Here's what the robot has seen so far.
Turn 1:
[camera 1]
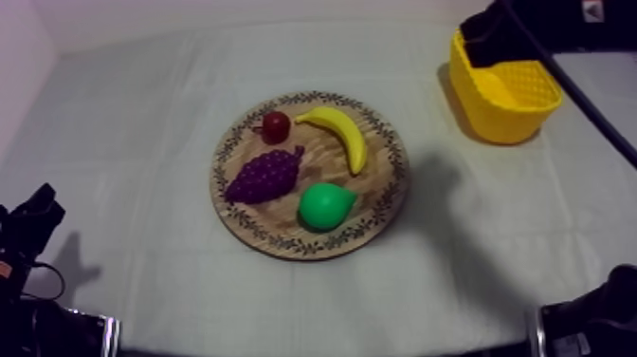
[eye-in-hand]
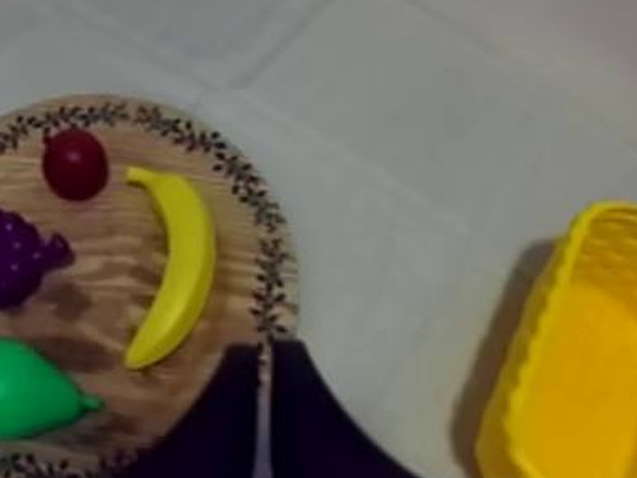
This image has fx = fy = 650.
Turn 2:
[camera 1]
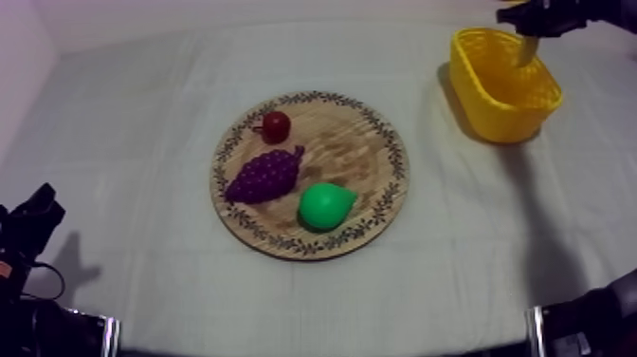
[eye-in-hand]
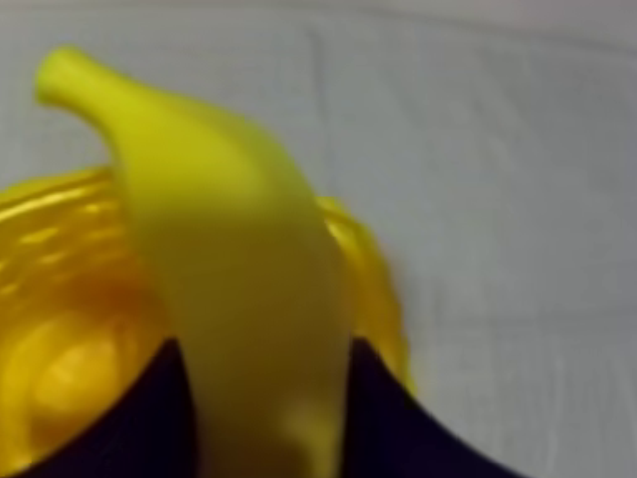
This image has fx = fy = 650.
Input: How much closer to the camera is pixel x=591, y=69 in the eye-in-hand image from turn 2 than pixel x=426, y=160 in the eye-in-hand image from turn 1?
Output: 9.0 cm
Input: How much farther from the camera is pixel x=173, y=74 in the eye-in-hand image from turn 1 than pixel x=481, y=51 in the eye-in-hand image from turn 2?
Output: 10.8 cm
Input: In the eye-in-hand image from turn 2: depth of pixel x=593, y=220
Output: Roughly 37.7 cm
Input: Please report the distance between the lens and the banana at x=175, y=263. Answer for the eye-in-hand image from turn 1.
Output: Roughly 40.4 cm
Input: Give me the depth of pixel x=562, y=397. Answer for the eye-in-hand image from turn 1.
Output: Roughly 44.2 cm
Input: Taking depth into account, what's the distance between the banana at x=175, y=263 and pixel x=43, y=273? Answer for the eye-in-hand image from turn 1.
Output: Roughly 10.1 cm
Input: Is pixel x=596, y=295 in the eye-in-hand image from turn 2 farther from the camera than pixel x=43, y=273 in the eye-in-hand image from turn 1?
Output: No
